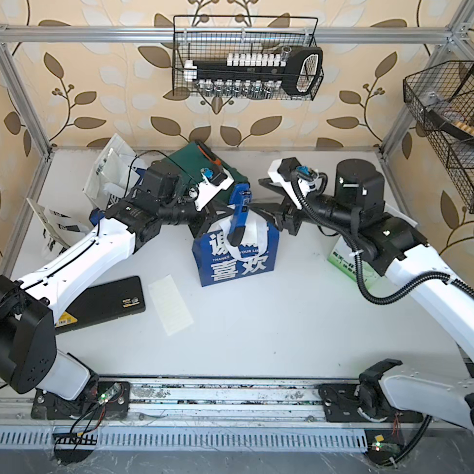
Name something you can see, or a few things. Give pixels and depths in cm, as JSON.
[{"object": "white receipt", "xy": [175, 314], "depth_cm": 88.1}, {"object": "dark object in right basket", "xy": [449, 129], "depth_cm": 75.2}, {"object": "black socket tool set", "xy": [292, 72], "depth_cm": 85.3}]
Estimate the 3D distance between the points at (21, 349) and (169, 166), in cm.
35.7
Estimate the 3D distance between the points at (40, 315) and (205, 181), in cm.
36.2
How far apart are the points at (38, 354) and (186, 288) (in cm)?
50.7
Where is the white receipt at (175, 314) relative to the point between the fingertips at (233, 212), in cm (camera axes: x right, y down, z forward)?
-13.0, 26.1, 10.9
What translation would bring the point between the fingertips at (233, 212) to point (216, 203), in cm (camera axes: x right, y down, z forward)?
-3.8, -2.1, -3.7
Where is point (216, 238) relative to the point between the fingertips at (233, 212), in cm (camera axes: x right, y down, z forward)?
-3.3, 6.6, 6.0
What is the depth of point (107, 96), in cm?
109.7
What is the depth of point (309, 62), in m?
0.827
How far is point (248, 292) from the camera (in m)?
0.911
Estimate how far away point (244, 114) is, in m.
1.153
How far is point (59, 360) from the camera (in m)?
0.541
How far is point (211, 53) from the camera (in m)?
0.963
